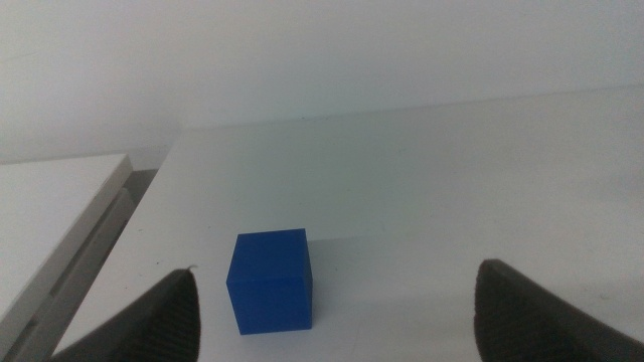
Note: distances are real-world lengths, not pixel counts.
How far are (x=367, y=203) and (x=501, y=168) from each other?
0.482 feet

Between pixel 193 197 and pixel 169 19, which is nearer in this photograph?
pixel 193 197

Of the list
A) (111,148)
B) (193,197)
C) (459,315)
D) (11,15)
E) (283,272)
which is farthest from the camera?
(111,148)

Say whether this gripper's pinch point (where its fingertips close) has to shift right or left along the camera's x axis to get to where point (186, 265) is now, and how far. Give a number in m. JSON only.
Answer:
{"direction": "left", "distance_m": 0.119}

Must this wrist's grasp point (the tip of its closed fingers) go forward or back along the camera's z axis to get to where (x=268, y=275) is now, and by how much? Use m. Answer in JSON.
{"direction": "forward", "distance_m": 0.170}

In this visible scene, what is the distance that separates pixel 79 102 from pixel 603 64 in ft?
2.255

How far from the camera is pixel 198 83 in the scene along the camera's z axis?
0.598 meters

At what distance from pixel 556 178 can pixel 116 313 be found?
40.8 centimetres

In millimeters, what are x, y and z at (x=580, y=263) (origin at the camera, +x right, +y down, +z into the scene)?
(194, 62, 343)

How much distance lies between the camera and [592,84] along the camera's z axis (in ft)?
1.991

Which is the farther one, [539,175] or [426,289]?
[539,175]

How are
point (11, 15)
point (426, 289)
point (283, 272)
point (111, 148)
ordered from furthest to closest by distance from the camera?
point (111, 148)
point (11, 15)
point (426, 289)
point (283, 272)

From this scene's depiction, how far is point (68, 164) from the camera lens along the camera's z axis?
0.570 meters

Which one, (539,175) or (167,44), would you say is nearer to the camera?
(539,175)

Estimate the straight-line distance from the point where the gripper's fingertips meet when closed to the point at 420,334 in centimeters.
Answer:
20.7

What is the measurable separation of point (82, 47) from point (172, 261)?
0.340 metres

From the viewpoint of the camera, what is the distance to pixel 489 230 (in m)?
0.386

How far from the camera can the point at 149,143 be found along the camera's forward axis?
2.114 feet

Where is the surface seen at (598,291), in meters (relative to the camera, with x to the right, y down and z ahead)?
(0.193, 0.077, 0.319)

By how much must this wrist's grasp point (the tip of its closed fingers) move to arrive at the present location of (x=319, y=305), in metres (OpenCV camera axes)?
(-0.006, 0.060, 0.214)

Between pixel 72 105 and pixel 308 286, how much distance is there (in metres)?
0.471

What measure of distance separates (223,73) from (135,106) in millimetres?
131

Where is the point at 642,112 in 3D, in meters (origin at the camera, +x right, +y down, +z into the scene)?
(0.382, -0.082, 0.543)

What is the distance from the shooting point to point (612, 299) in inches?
12.26

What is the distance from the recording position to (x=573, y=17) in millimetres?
558

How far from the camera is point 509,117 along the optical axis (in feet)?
1.857

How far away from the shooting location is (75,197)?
49.8 cm
